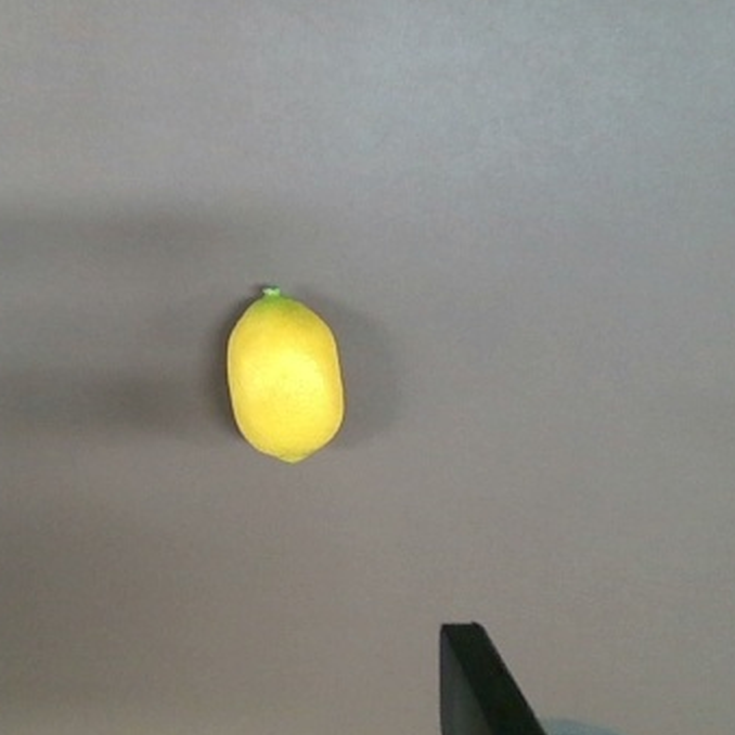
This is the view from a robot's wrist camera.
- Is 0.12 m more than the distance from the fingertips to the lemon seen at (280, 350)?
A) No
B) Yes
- A) No
